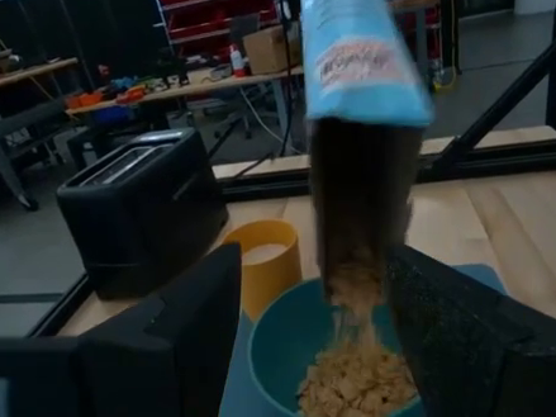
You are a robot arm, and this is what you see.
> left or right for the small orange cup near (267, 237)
left
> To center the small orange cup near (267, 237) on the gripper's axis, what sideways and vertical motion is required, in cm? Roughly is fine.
left 3; down 14
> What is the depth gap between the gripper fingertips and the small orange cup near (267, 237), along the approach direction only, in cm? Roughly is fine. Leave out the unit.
30
